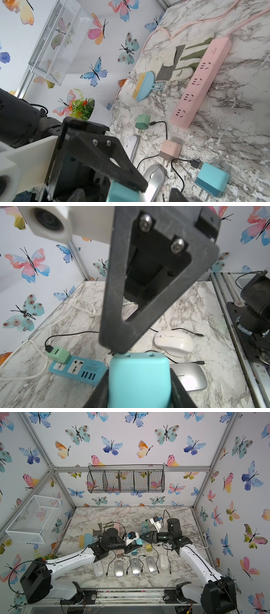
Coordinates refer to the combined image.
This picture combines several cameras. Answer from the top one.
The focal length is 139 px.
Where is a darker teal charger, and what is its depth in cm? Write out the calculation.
Position in the image: (211, 180)
Endpoints: (207, 191), (218, 168)
Apparent span = √((218 - 207)² + (191 - 168)²) = 25 px
Physical span ≈ 4.4 cm
Distance = focal length · physical span / apparent span = 139 · 4.4 / 25 = 24.5 cm
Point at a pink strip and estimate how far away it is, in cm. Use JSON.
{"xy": [202, 81], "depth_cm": 33.7}
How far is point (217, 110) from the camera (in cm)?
31.0
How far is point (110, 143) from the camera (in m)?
0.142
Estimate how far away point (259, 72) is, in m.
0.275
